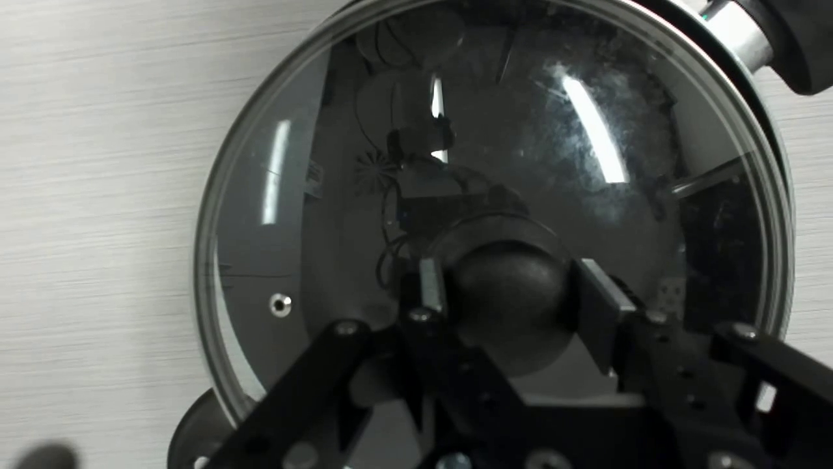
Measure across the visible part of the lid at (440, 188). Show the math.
Physical span ≈ 23.7 cm
Endpoints: (198, 229), (762, 134)
Apparent span = √((762 − 198)² + (229 − 134)²) = 572 px
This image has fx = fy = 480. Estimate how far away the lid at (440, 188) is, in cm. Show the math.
Distance from the camera = focal length × physical span / apparent span = 480 × 23.7 / 572 = 19.9 cm
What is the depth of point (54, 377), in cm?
34.8
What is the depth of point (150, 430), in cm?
35.0
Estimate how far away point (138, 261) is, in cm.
32.7
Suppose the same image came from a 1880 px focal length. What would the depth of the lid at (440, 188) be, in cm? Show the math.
Distance from the camera = focal length × physical span / apparent span = 1880 × 23.7 / 572 = 77.9 cm
